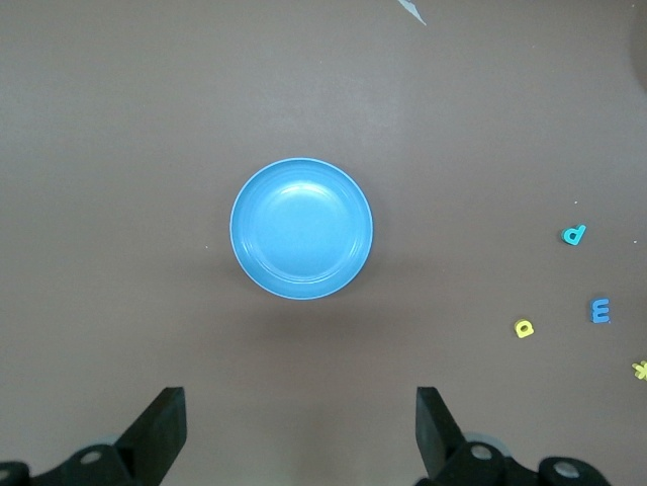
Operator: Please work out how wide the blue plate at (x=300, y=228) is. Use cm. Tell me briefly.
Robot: Around 20 centimeters, I'd say.
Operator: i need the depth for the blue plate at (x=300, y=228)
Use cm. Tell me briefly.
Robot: The blue plate at (x=300, y=228) sits about 56 centimeters away.
